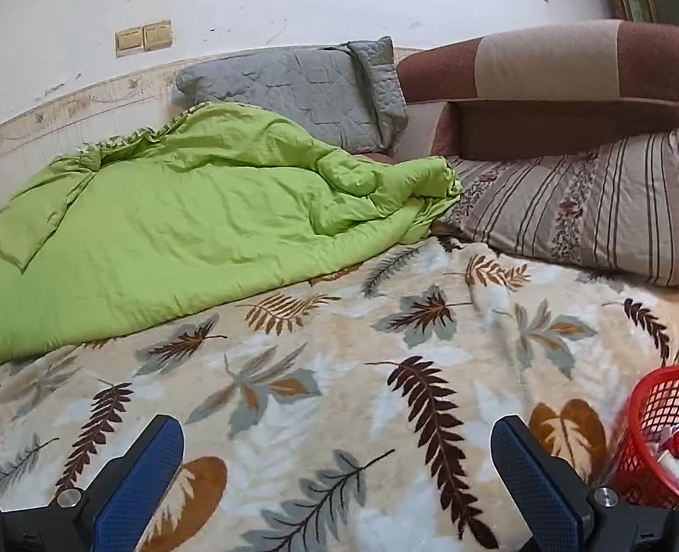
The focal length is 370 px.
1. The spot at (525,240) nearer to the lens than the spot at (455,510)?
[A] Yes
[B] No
B
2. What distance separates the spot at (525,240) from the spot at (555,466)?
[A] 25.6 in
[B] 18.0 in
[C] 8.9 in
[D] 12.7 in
A
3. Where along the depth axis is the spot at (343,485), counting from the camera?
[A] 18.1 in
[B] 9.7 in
B
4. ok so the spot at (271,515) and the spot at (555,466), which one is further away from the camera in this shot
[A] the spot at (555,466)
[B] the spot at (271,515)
B
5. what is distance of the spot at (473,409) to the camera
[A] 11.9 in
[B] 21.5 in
A
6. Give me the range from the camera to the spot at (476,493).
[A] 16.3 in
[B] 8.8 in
B
